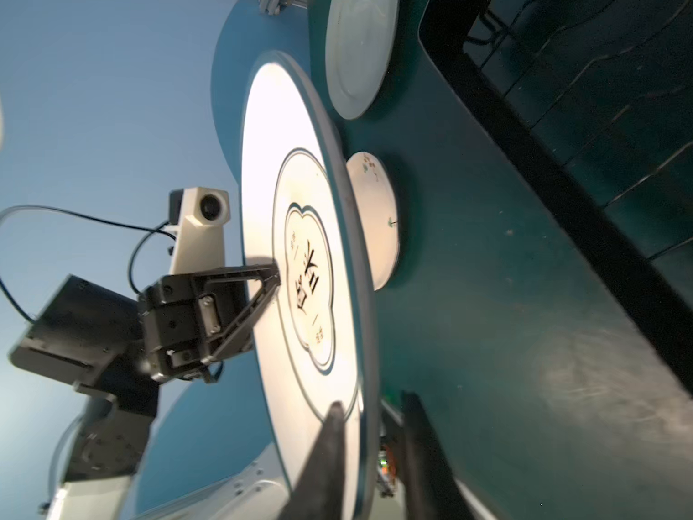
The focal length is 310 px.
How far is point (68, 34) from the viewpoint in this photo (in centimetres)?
52.5

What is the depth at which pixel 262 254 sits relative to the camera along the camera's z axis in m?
0.233

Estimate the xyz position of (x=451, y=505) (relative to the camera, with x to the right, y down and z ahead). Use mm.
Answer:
(20, 43, 60)

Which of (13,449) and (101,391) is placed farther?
(13,449)

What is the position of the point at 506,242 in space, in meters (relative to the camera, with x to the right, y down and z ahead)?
(0.142, -0.015, 0.262)

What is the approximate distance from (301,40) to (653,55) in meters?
0.680

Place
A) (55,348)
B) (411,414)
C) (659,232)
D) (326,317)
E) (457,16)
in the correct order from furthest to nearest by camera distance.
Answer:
(55,348), (457,16), (659,232), (326,317), (411,414)

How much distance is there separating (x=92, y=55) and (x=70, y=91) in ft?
0.229

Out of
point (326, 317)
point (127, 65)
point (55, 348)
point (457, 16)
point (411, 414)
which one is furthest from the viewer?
point (127, 65)

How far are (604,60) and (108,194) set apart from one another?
0.721 metres

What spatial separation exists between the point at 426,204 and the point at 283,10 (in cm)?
58.6

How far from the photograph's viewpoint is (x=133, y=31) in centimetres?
55.9

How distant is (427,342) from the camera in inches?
14.97

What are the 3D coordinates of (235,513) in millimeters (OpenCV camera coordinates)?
(-131, 283, 400)

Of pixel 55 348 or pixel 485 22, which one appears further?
pixel 55 348

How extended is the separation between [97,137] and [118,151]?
0.113ft

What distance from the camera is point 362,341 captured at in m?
0.084

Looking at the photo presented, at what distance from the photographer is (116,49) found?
21.80 inches

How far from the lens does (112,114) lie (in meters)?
0.567

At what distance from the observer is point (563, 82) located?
0.665 feet

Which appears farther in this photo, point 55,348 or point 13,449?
point 13,449

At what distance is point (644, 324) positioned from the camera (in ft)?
0.441

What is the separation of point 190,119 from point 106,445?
21.10 inches
